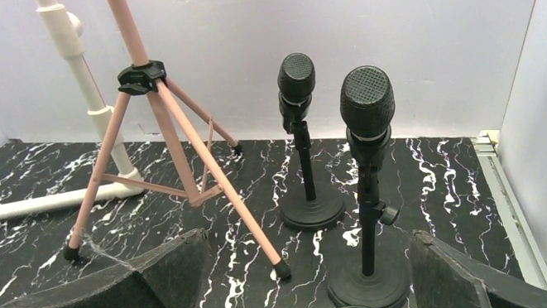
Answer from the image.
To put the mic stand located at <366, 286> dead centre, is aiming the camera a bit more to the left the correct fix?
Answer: No.
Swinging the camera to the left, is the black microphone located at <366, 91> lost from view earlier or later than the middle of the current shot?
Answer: Earlier.
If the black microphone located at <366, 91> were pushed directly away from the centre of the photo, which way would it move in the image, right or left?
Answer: Right.
